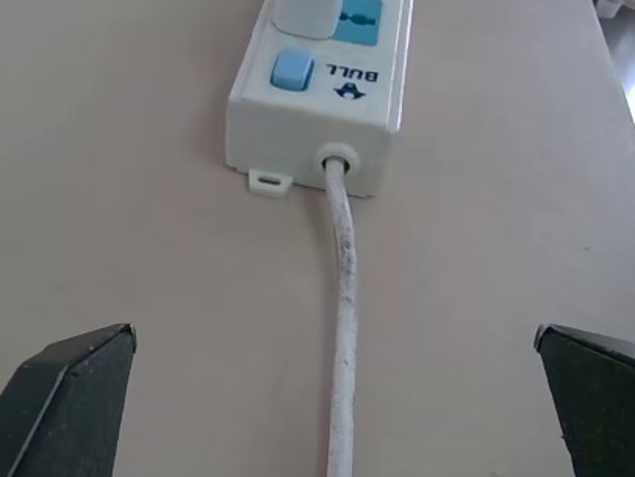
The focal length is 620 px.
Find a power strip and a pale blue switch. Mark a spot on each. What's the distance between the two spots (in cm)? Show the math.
Power strip: at (310, 100), depth ≈ 20.2 cm
Pale blue switch: at (296, 63), depth ≈ 20.7 cm
Offset across the image ≈ 1.5 cm
Depth offset = 20.7 - 20.2 = 0.5 cm
Total distance = √(offset across the image² + depth offset²) = √(1.5² + 0.5²) = 1.6 cm
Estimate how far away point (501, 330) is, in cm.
20.1
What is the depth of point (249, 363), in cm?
18.4
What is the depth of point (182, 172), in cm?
22.6
